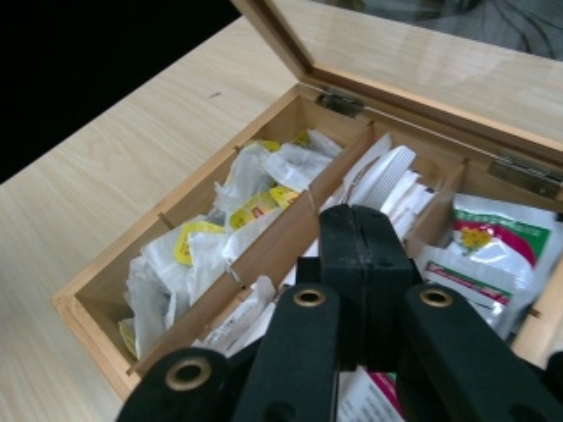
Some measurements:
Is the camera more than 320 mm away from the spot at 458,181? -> No
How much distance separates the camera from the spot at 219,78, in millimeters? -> That's 476 mm.
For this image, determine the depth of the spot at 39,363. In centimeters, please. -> It's roughly 30.0 cm from the lens.
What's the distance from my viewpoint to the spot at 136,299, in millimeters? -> Roughly 229 mm.
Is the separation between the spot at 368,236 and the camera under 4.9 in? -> Yes
